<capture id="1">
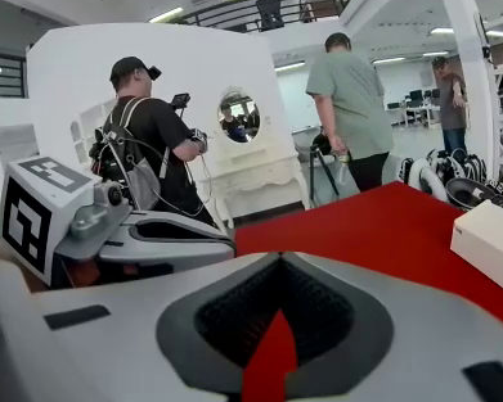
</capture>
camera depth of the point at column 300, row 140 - 4.5 metres
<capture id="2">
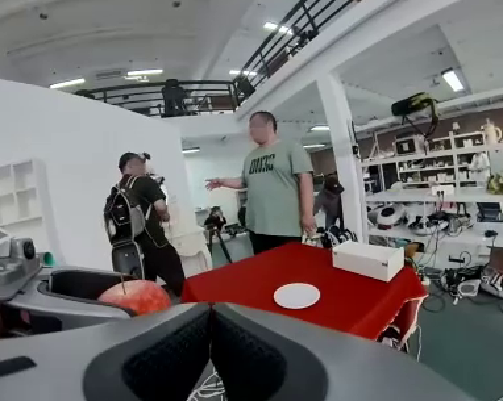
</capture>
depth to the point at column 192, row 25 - 4.4 metres
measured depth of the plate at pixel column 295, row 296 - 0.6 metres
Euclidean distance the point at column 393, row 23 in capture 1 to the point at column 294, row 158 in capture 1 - 3.9 metres
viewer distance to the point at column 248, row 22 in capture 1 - 2.9 metres
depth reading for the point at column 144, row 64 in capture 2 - 5.4 metres
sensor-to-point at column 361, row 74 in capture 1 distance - 0.9 metres
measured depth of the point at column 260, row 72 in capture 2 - 3.8 metres
